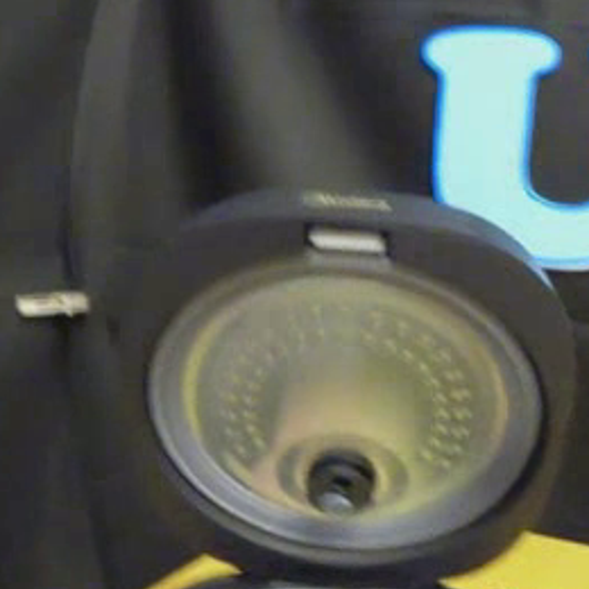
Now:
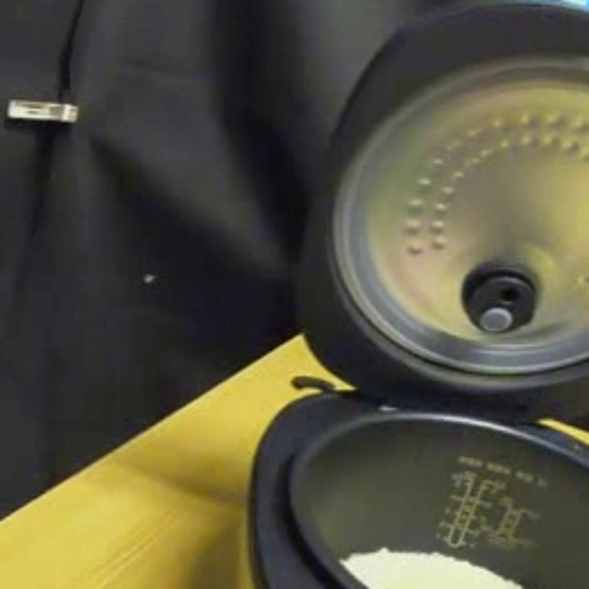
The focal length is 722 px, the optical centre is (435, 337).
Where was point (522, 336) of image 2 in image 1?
[381, 512]
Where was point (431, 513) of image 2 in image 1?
out of view
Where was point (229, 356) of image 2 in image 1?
hidden
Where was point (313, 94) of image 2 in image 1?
hidden
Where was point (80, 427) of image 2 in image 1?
[145, 576]
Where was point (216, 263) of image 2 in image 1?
hidden
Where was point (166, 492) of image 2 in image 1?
out of view
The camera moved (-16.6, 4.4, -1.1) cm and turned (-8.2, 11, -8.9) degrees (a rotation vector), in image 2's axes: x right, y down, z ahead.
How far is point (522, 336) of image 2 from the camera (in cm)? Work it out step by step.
Match in image 1: (381, 512)
Lens distortion: too large to triangulate
Estimated depth ≈ 40.0 cm
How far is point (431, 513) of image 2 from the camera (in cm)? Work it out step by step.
Match in image 1: out of view, so can't triangulate
Estimated depth ≈ 41.8 cm
